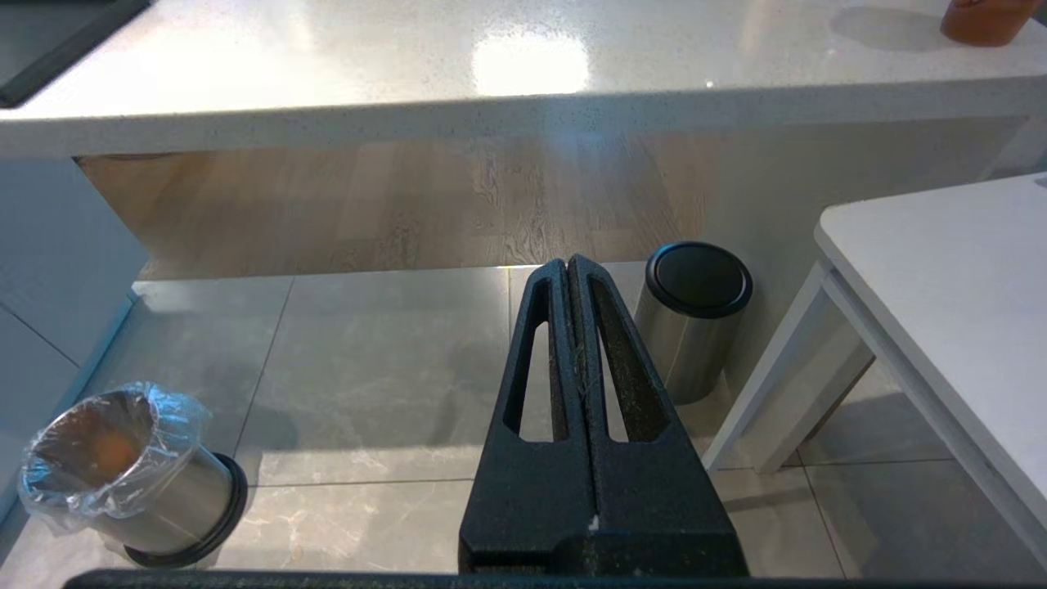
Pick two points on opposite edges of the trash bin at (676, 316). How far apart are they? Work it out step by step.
Real size ≈ 19.1 cm
Edges: (639, 302), (732, 339)
Size in pixels = √((732 − 639)² + (339 − 302)²) = 100 px
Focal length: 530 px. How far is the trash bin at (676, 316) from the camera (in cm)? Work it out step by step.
Depth = focal length × real size / size in pixels = 530 × 19.1 / 100 = 101.2 cm
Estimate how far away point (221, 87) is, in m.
0.455
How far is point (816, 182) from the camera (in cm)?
79.5
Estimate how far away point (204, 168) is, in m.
1.716
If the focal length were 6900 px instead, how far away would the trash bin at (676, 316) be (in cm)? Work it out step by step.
Depth = focal length × real size / size in pixels = 6900 × 19.1 / 100 = 1317.9 cm
